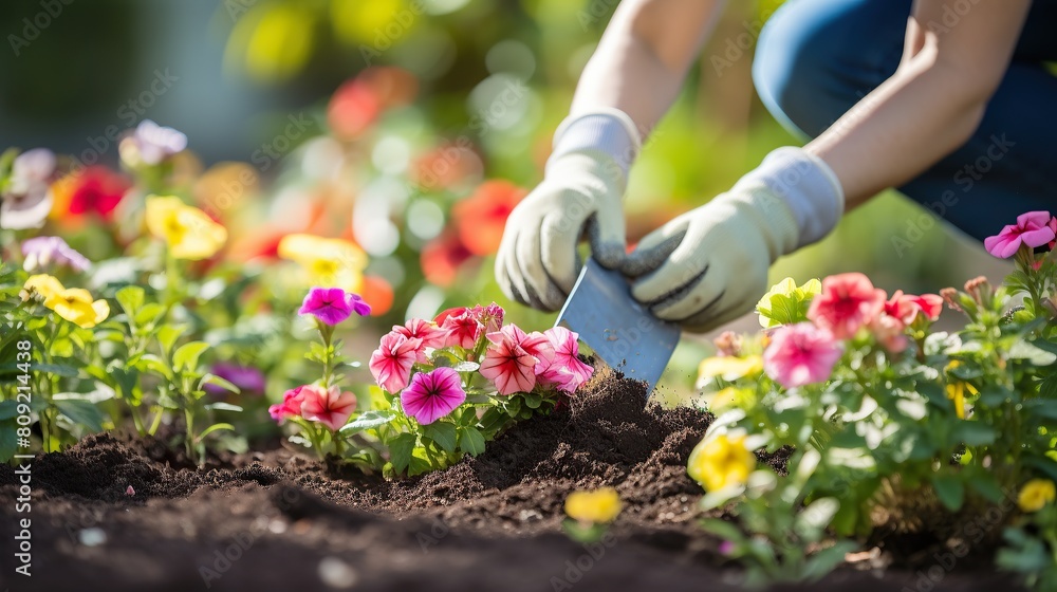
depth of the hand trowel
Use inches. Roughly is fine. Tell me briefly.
Its depth is about 46 inches.

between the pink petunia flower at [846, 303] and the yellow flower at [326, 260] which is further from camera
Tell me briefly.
The yellow flower is the more distant one.

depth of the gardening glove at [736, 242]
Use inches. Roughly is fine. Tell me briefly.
47 inches from the camera.

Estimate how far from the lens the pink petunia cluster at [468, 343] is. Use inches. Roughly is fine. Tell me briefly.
It's 44 inches away.

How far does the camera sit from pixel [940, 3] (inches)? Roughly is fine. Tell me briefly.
Somewhere near 47 inches.

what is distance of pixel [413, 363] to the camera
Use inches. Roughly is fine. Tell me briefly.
44 inches.

